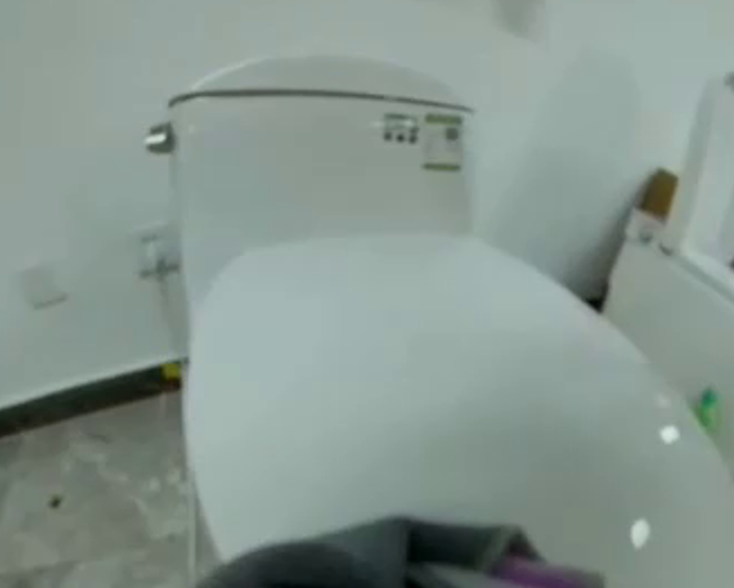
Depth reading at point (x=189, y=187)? It's 0.349 m away.
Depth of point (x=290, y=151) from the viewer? Roughly 0.384 m from the viewpoint.
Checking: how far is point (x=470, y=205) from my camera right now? Estimated at 0.473 m.
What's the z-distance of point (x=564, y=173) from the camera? Its depth is about 0.911 m.
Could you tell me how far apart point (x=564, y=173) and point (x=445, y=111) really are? ~0.676 m
